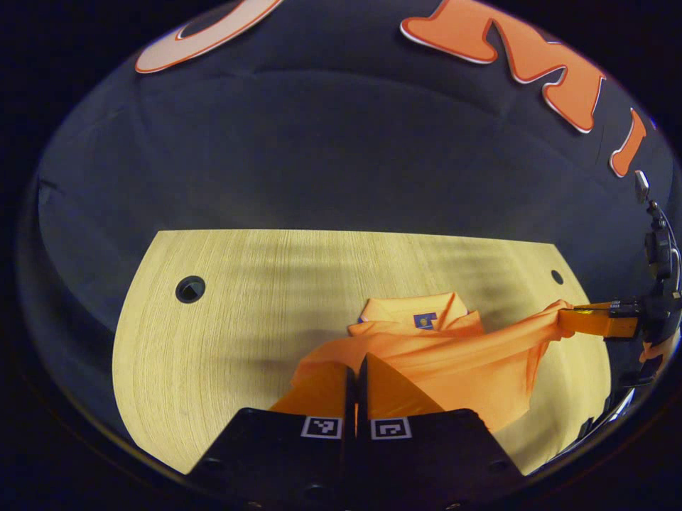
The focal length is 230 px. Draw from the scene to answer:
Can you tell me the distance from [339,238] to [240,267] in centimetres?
18.7

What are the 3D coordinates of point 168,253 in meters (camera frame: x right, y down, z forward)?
(-0.349, -0.009, 0.362)

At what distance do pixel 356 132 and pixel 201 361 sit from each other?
0.429 meters

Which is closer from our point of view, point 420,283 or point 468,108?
point 468,108

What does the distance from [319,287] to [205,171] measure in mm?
267

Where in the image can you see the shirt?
[441,355]

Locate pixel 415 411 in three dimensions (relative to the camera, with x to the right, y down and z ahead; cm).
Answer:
(3.0, 7.5, 7.1)

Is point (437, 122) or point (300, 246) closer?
point (437, 122)

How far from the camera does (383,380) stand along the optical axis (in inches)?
4.05

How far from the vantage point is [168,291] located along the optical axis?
1.069ft

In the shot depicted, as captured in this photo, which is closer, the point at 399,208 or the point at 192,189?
the point at 192,189

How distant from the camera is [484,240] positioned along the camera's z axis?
463 millimetres

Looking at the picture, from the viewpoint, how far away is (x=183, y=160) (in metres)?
0.237

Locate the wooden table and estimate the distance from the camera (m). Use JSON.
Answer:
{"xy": [222, 333], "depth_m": 0.298}

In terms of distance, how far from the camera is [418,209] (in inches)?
15.01

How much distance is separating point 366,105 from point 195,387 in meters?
0.490

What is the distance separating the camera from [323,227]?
0.418 metres

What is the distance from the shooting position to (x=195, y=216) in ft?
1.106

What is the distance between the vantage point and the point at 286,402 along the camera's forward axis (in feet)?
0.265
